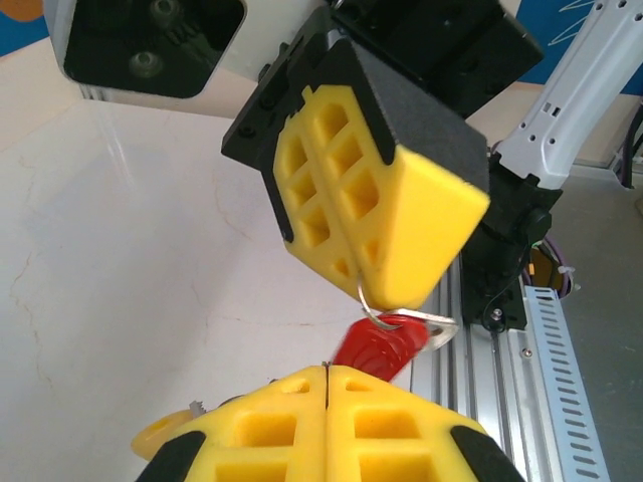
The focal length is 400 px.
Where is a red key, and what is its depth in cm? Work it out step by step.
Location: (376, 350)
Edge pixels: (346, 332), (415, 354)
Size in pixels = sqrt((415 - 346)^2 + (354 - 332)^2) = 72 px
Real size ≈ 1.9 cm
Depth = focal length * real size / size in pixels = 400 * 1.9 / 72 = 10.6 cm
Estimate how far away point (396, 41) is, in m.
0.124
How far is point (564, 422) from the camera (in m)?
0.372
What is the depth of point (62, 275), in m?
0.479
